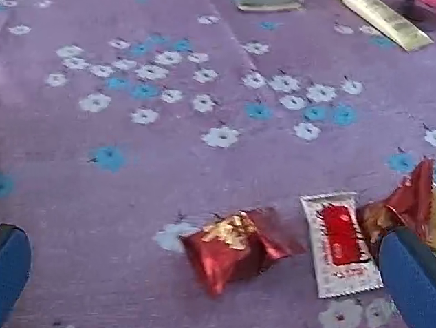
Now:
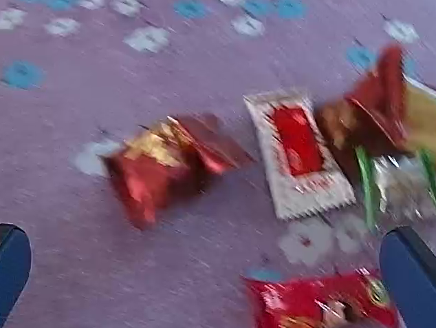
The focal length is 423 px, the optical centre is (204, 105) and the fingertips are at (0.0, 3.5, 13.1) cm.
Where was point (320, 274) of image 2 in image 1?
out of view
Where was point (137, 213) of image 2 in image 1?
[208, 285]
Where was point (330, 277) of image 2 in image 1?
out of view
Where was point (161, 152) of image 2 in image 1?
[230, 237]
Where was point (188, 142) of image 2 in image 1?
[253, 231]
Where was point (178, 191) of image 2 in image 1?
[242, 270]
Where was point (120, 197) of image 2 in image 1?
[194, 271]
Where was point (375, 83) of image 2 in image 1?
[408, 191]
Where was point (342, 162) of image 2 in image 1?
[376, 254]
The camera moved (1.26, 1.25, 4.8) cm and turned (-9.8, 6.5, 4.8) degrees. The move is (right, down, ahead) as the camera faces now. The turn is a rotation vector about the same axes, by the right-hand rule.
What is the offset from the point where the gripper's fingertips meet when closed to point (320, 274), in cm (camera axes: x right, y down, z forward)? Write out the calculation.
In image 1: out of view, so can't triangulate
Estimated depth ≈ 17.5 cm
Right of the camera ≈ 5.2 cm
Down from the camera ≈ 7.6 cm
From the fingertips = (right, down, depth) − fingertips = (5.2, 7.6, 17.5) − (0.0, 3.5, 13.1) = (5.2, 4.1, 4.4) cm
If I closed now, would that point be between the fingertips? no
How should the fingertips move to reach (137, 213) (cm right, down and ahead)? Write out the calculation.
In image 1: (208, 285)
Lens distortion: too large to triangulate
Estimated depth ≈ 17.4 cm
Right of the camera ≈ -2.9 cm
Down from the camera ≈ 4.6 cm
From the fingertips = (right, down, depth) − fingertips = (-2.9, 4.6, 17.4) − (0.0, 3.5, 13.1) = (-2.9, 1.1, 4.3) cm
If I closed now, would that point be between the fingertips? no
